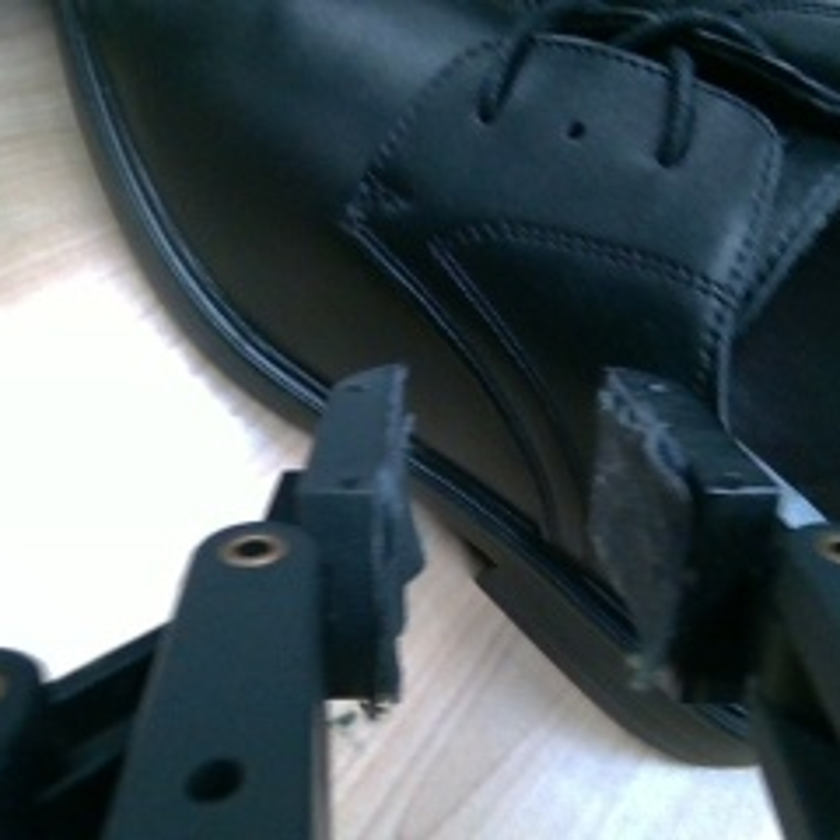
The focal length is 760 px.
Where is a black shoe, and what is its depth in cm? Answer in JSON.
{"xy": [460, 190], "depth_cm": 13.8}
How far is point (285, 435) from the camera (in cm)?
18.5
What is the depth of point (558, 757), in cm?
18.0
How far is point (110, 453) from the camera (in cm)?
16.8
